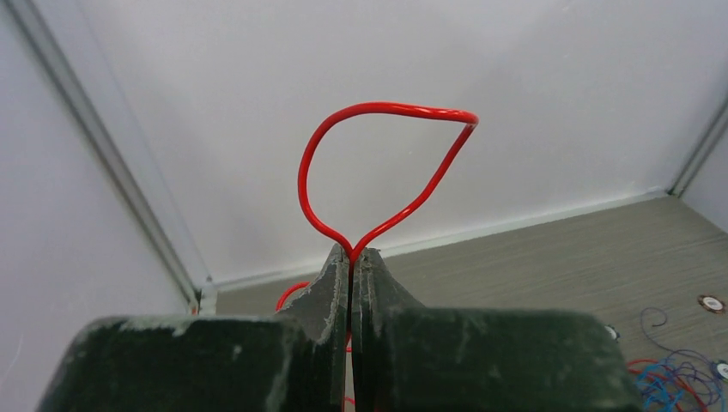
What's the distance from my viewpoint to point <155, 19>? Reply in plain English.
Looks like 476 mm.
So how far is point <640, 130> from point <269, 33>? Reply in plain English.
About 786 mm apart.
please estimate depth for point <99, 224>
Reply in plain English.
Depth: 531 mm.
